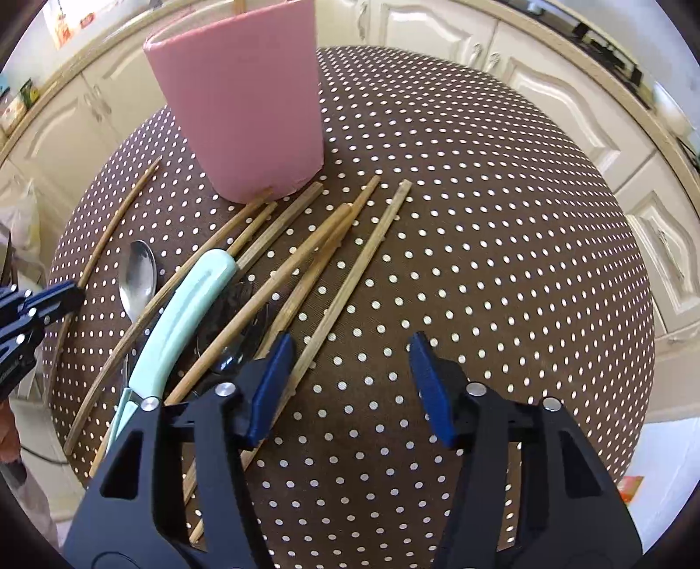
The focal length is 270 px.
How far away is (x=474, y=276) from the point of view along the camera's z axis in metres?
0.15

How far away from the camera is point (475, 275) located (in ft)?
0.51
